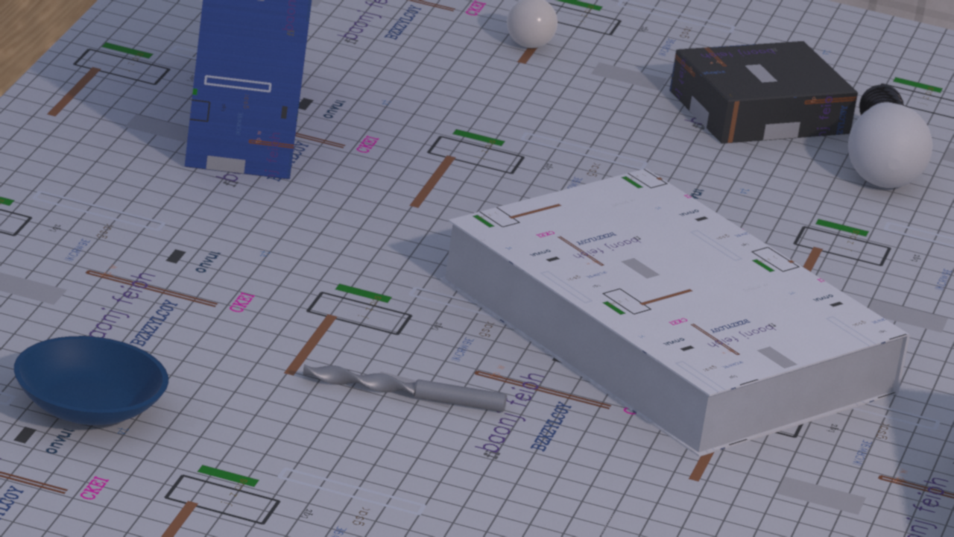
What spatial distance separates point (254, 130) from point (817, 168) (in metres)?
0.334

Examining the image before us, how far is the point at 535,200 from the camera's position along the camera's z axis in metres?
2.351

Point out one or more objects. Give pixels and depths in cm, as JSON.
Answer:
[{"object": "bulb", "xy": [888, 139], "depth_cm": 247.4}]

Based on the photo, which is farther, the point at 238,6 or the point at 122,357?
the point at 238,6

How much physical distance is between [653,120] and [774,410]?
355 mm

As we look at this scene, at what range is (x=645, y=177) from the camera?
239.3cm

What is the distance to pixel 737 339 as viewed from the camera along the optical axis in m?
2.240

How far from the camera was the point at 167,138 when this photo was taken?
2.441 meters

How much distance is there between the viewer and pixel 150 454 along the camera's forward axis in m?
2.134

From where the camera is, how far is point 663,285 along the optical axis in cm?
228.3

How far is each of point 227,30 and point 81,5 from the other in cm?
238.2

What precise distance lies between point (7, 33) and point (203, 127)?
7.482ft

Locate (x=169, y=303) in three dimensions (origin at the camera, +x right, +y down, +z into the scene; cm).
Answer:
(-15.8, 1.8, 227.1)

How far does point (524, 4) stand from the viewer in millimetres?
2596

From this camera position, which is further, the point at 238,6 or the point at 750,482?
the point at 238,6

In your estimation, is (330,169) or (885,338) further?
(330,169)

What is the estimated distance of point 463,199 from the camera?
2421mm

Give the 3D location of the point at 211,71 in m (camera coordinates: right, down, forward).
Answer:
(-0.143, -0.106, 2.385)
